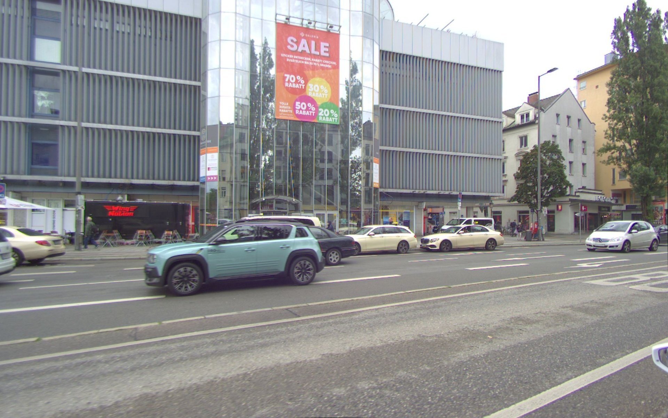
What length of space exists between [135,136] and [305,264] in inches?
994

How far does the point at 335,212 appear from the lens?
85.3 feet

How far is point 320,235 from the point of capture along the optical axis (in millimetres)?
8701

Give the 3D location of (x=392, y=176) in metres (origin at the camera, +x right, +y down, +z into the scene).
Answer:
(5.52, -3.31, 33.85)

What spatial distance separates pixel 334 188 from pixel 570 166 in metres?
39.0

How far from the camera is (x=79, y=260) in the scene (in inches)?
554

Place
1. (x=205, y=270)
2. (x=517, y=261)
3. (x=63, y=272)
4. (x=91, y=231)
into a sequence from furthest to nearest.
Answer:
1. (x=91, y=231)
2. (x=517, y=261)
3. (x=63, y=272)
4. (x=205, y=270)

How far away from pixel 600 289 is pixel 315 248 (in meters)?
5.97

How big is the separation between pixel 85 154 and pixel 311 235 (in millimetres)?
26212

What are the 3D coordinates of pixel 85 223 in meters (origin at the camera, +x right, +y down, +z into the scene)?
(-14.37, 0.67, 19.62)

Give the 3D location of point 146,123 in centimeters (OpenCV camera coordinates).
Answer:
(-1536, -684, 2771)

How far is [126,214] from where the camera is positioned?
22.5 meters

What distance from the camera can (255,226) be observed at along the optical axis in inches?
314

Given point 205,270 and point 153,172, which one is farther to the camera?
point 153,172

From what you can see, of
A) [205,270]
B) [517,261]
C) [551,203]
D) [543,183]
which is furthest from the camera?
[551,203]

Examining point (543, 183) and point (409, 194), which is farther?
point (543, 183)

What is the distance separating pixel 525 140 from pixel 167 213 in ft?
153

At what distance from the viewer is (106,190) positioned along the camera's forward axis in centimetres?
2673

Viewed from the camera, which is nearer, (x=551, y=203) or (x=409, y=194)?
(x=409, y=194)

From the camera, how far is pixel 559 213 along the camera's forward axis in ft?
145

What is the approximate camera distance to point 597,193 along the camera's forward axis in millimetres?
49016

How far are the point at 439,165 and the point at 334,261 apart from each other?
1170 inches

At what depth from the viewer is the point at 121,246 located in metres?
20.0
